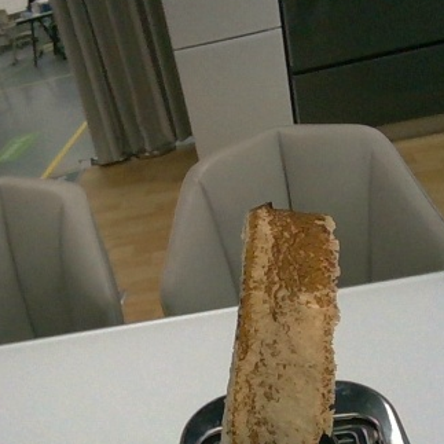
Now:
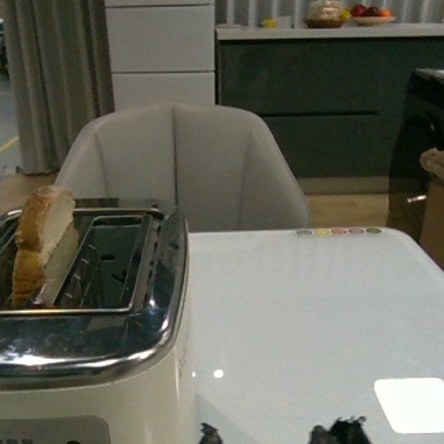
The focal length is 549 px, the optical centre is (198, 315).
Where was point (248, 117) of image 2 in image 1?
[366, 134]
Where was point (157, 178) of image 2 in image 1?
hidden
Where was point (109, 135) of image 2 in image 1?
[215, 181]
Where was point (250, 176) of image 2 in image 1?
[378, 203]
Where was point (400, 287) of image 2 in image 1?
out of view
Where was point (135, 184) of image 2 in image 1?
hidden
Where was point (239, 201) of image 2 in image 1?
[367, 230]
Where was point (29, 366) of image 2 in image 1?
out of view
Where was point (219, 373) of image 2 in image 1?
out of view
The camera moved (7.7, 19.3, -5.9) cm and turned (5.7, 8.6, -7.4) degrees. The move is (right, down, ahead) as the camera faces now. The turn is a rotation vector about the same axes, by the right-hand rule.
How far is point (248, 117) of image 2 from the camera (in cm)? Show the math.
Match in image 1: (366, 134)
Lens distortion: small
Corrected for the turn = (366, 134) rotated by (-5.7, -8.6, 7.4) degrees = (293, 214)
Disparity in y = 214 - 117 = 97 px
Pixels from centre = 214 - 315 = -101 px
Depth = (focal length · move down - pixels from centre · move ahead) / disparity = (549 · 19.3 - (-101) · (-5.9)) / 97 = (10595.7 - 595.9) / 97 = 9999.8 / 97 = 103.1 cm
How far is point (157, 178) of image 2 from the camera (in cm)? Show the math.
Match in image 1: hidden, so can't triangulate
Depth by eye ≈ 103.8 cm
